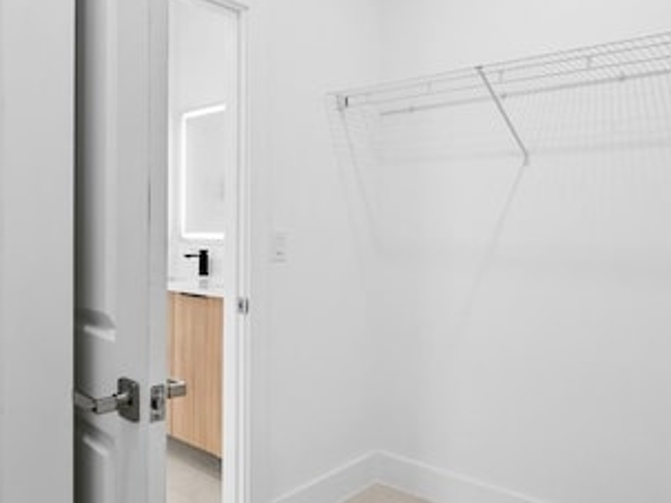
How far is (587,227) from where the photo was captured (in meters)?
2.20

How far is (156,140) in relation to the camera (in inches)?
39.7

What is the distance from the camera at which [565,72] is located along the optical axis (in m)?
2.24

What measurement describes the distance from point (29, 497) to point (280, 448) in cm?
143

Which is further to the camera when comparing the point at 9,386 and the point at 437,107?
the point at 437,107

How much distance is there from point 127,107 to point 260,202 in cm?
126

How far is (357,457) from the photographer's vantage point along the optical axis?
275 centimetres

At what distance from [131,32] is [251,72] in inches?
49.6

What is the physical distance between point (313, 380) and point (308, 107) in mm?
1121

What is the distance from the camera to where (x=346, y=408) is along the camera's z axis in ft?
8.85

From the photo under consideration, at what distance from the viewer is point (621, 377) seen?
2151mm

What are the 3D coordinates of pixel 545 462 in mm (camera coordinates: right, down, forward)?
(810, 803, 2340)

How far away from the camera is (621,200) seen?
213 centimetres

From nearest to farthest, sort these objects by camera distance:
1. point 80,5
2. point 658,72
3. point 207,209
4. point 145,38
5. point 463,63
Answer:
point 145,38, point 80,5, point 658,72, point 463,63, point 207,209

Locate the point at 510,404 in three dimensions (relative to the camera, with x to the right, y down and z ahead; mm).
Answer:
(704, 608, 2441)

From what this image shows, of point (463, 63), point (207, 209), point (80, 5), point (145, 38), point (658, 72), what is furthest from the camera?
point (207, 209)

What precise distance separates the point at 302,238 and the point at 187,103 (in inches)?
65.7

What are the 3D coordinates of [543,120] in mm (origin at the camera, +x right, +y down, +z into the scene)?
(802, -505, 2295)

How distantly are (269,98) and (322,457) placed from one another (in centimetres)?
148

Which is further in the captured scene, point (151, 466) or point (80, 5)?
point (80, 5)

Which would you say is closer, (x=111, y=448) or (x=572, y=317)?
(x=111, y=448)

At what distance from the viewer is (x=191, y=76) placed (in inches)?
143

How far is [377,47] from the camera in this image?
111 inches
